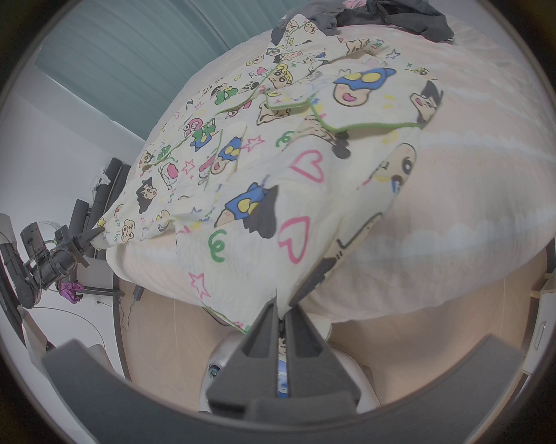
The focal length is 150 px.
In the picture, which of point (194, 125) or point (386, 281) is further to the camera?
point (194, 125)

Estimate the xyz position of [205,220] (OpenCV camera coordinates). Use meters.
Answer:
(-0.065, -0.002, 0.127)

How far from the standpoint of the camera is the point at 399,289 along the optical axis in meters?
0.077

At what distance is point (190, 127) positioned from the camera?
24.6 cm

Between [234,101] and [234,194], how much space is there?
0.184 meters

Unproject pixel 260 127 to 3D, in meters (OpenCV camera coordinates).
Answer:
(-0.017, -0.097, 0.137)

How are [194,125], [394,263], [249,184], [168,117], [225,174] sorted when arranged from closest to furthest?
[394,263]
[249,184]
[225,174]
[194,125]
[168,117]

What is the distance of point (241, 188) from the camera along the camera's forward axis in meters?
0.117

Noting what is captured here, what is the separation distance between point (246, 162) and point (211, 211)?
0.179ft

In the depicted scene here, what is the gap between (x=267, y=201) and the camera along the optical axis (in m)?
0.093

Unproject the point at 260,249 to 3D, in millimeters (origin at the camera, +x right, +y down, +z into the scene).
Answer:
(-11, 17, 94)

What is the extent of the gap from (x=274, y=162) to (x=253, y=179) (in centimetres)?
2.1

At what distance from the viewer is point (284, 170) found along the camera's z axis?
9.3cm

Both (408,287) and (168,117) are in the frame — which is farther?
(168,117)

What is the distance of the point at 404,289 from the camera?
7.6 cm

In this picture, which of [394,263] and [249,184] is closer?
[394,263]

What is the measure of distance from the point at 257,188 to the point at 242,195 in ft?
0.047

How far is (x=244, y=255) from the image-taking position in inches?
3.81

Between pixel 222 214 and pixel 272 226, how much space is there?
0.053 m

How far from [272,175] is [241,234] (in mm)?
47

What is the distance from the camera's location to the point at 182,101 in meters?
0.463

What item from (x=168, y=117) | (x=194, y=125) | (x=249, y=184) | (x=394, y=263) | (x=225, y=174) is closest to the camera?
(x=394, y=263)

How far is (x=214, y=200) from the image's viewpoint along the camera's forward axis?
0.132 m
